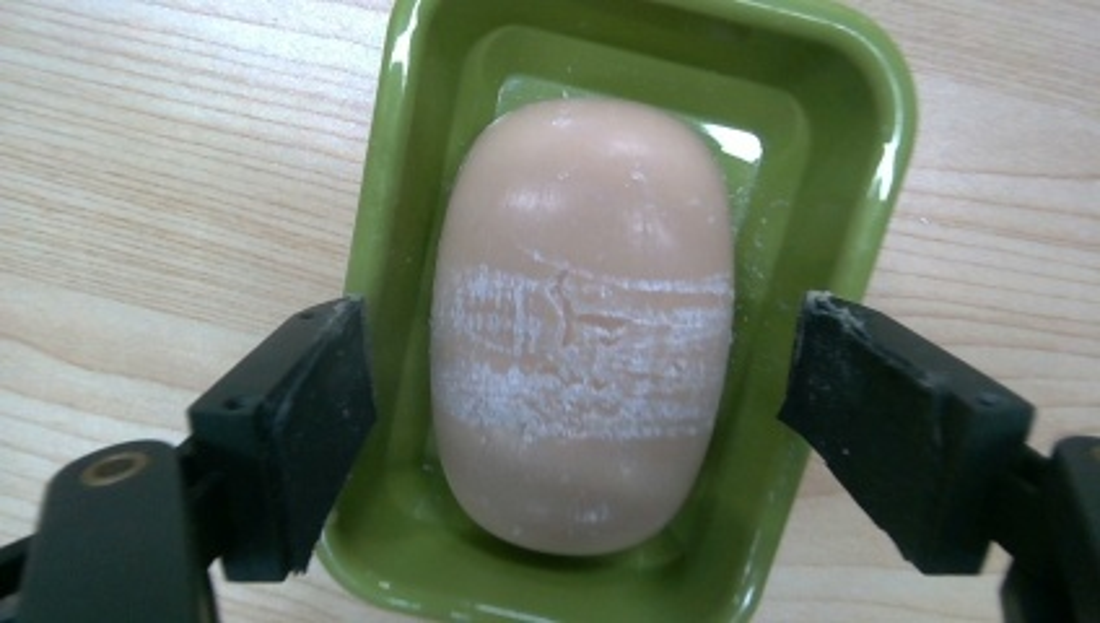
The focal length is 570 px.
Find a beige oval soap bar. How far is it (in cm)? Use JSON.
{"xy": [582, 305], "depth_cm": 7.9}
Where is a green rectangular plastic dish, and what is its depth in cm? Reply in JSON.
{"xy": [782, 73], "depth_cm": 10.7}
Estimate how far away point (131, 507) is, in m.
0.05
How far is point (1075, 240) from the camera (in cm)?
13.2
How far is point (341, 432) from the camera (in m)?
0.08
